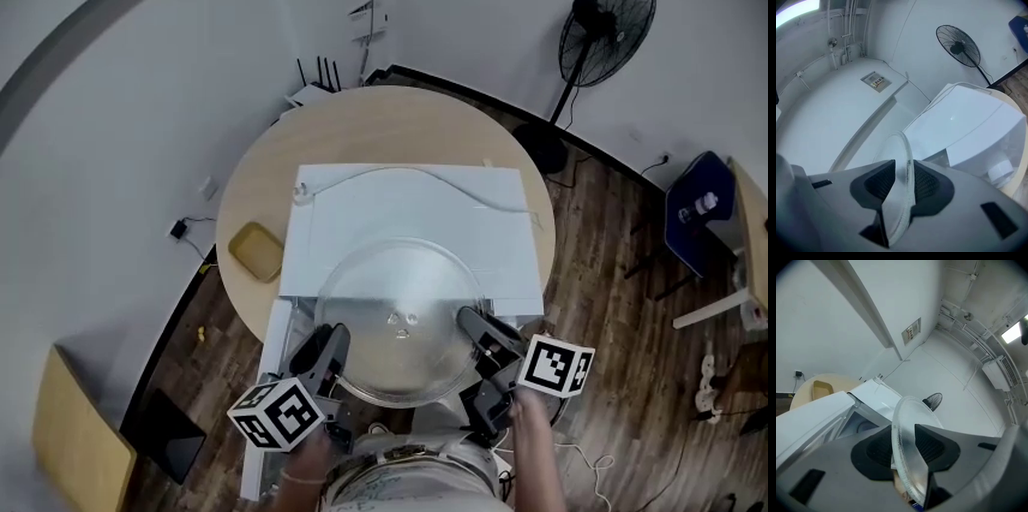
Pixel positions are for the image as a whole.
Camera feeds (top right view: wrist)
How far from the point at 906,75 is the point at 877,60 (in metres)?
0.987

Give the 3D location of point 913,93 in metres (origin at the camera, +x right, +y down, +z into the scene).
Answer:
(0.273, -0.781, 1.667)

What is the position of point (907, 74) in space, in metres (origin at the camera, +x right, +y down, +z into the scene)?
(0.121, -1.270, 1.608)

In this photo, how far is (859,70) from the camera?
1.331 metres

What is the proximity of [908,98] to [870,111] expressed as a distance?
2.814ft

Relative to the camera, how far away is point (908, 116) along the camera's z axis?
1.558 metres

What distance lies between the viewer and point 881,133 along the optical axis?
127.3cm

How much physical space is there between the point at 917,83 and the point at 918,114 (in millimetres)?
803

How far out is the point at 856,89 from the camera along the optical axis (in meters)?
1.189

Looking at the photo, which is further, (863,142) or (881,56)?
(881,56)

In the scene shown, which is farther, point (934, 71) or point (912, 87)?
point (912, 87)

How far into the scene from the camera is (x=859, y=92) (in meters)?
1.196

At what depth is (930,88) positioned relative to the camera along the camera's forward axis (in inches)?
62.25

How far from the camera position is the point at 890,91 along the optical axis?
142.6 cm

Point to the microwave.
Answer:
(967, 123)

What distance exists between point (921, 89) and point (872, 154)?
5.924 feet

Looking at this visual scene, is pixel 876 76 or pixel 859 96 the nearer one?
pixel 859 96

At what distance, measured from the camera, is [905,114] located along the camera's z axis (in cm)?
154.9
